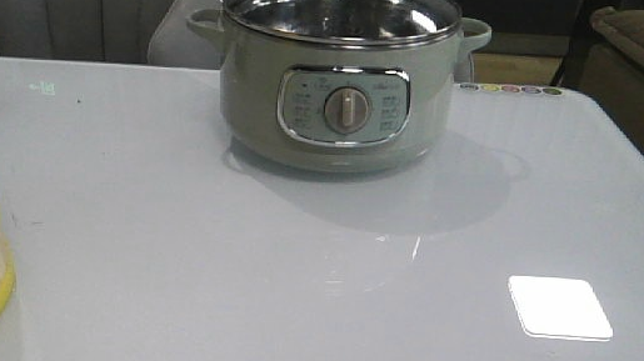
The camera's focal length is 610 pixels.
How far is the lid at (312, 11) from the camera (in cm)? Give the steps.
Actual size ≈ 23.1 cm
Edge pixels: (224, 8), (460, 16)
Size in pixels = sqrt((460 - 224)^2 + (16 - 8)^2) = 236 px
Distance = focal length * actual size / size in pixels = 610 * 23.1 / 236 = 59.7 cm
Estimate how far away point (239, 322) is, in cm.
44.5
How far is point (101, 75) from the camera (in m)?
0.81
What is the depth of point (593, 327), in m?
0.46
